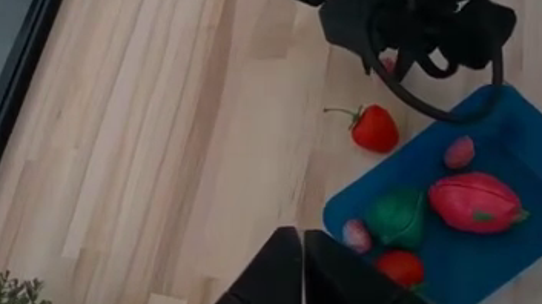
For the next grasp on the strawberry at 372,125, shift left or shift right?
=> right
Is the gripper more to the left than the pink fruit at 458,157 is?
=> Yes
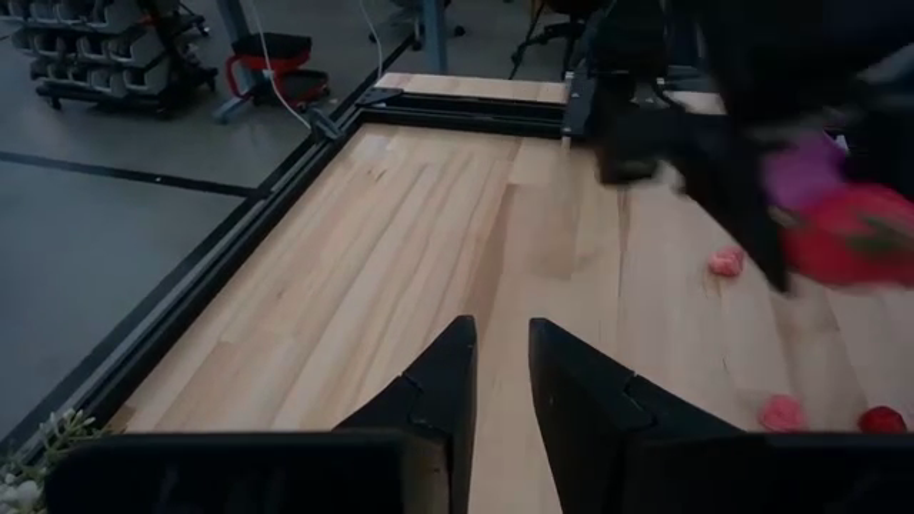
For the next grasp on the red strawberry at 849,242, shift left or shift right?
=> right
